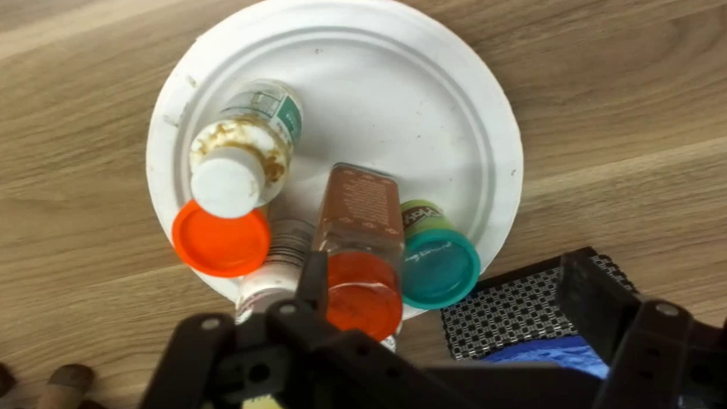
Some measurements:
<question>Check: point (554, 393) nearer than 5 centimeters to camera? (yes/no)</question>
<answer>No.</answer>
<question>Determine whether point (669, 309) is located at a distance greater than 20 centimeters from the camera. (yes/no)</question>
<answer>No.</answer>
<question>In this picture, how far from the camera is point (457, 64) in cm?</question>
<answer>Approx. 21.9 centimeters.</answer>
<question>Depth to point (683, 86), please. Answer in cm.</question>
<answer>Approx. 24.6 centimeters.</answer>
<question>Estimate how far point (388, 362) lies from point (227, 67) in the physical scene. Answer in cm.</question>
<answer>Approx. 18.6 centimeters.</answer>
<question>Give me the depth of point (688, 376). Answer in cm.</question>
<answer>Approx. 11.2 centimeters.</answer>
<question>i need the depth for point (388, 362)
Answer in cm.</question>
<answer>Approx. 8.8 centimeters.</answer>
